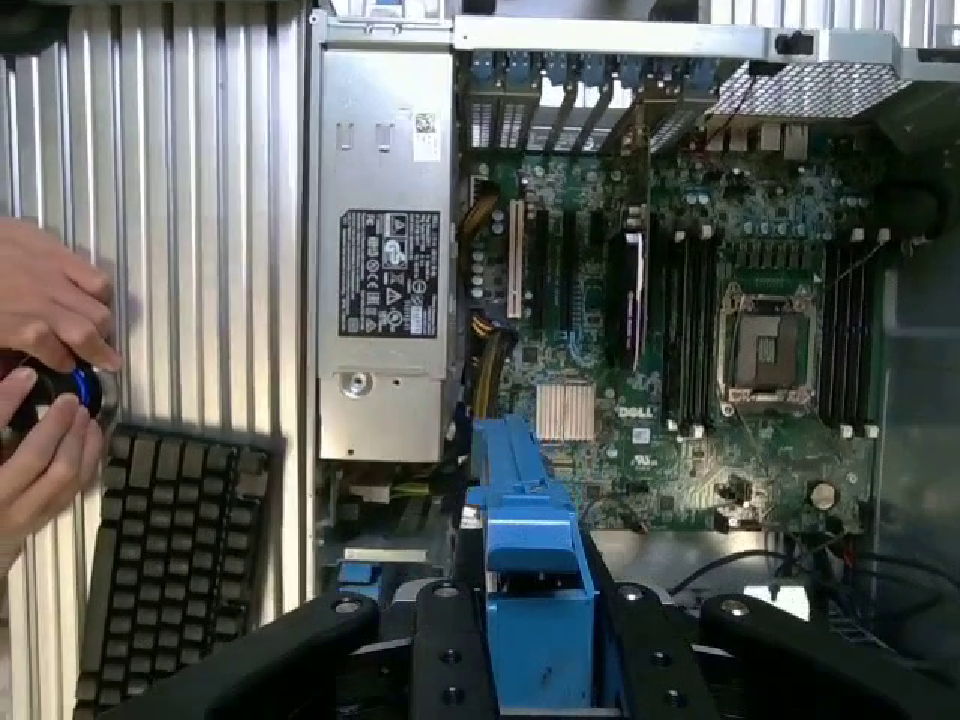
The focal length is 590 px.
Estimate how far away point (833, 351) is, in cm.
45.3
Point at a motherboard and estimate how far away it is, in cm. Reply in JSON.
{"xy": [684, 293], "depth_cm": 43.7}
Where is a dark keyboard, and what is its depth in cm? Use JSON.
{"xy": [185, 498], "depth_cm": 44.2}
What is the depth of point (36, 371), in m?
0.424
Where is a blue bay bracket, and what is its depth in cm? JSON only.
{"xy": [542, 618], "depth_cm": 11.3}
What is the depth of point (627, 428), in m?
0.458
